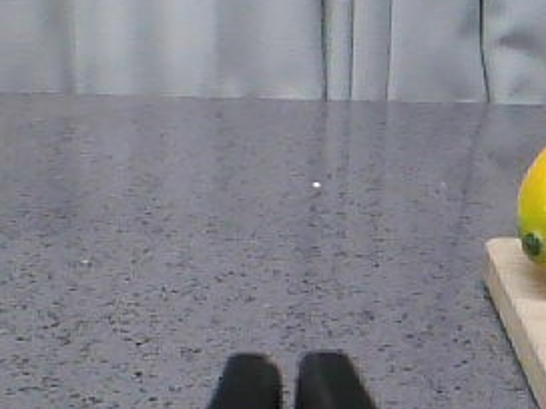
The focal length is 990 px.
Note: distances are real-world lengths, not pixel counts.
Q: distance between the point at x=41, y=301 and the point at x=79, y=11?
roughly 384 millimeters
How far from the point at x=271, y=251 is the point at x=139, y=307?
roughly 81 millimeters
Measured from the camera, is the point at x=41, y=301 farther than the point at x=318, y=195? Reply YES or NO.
NO
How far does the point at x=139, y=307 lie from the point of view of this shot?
roughly 412 millimeters
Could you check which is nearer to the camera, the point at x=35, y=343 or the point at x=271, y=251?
the point at x=35, y=343
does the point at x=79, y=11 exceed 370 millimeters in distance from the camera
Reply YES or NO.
YES
